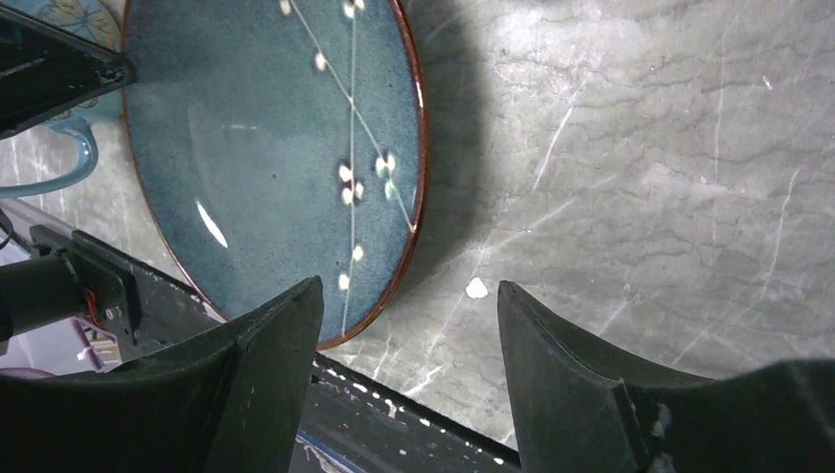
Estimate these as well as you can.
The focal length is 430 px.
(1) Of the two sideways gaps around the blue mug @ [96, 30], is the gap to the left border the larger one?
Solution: no
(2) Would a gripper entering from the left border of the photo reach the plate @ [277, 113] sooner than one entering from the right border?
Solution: yes
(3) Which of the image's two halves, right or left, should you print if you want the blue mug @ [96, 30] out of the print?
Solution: right
